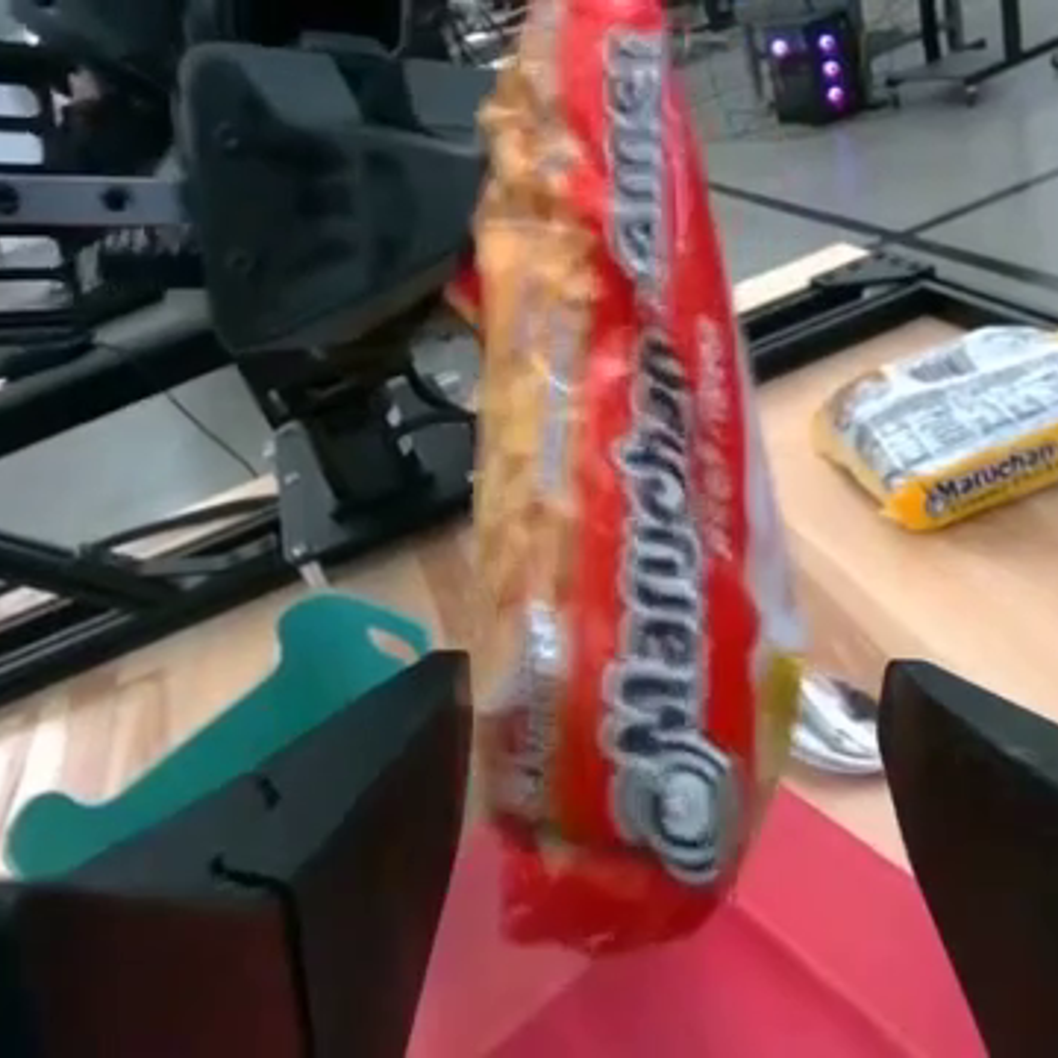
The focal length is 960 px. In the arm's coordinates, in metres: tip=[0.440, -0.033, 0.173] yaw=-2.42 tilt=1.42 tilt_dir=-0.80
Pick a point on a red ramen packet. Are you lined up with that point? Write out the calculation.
Red ramen packet: pixel (639, 621)
Going straight down, the gripper lands at: (684, 695)
Offset right in the picture ≈ -0.001 m
Offset up in the picture ≈ -0.003 m
Picture right, in the arm's axes = (cos(yaw), sin(yaw)) = (cos(-2.42), sin(-2.42)) = (-0.751, -0.661)
Picture up, in the arm's axes = (-sin(yaw), cos(yaw)) = (0.661, -0.751)
Move = offset right × picture right + offset up × picture up = -0.001 × (-0.751, -0.661) + (-0.003) × (0.661, -0.751) = (-0.001, 0.003) m
Goal = tip + move = (0.440, -0.033) + (-0.001, 0.003) = (0.439, -0.030) m
Distance to move = √((-0.001)² + 0.003²) = 0.003 m
Lined up (within 0.02 m)? 0.003 < 0.02, so yes
